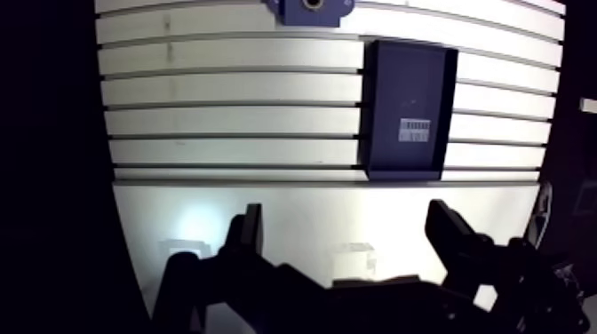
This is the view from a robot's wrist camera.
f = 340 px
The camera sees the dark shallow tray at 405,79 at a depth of 46.8 cm.
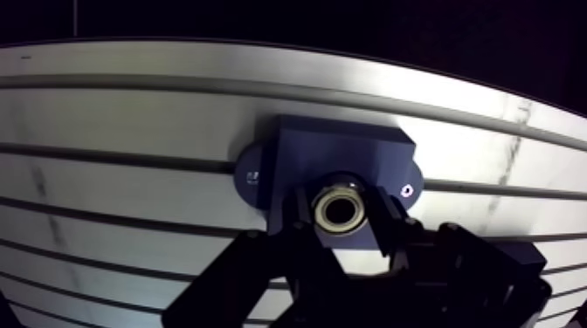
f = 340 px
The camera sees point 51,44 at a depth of 15.8 cm.
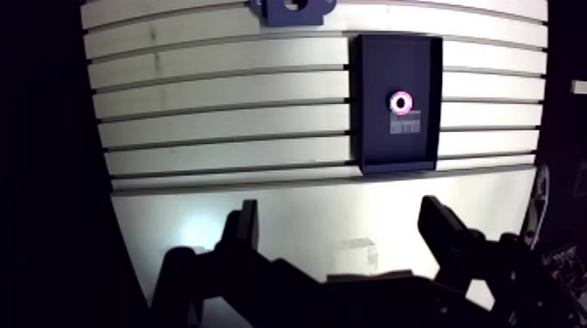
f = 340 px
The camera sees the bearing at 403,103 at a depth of 47.3 cm.
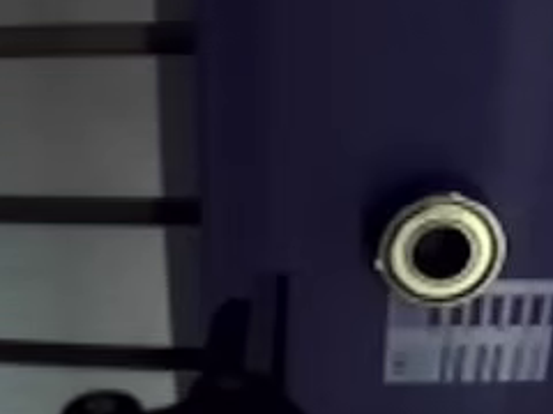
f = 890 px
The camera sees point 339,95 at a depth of 22.7 cm.
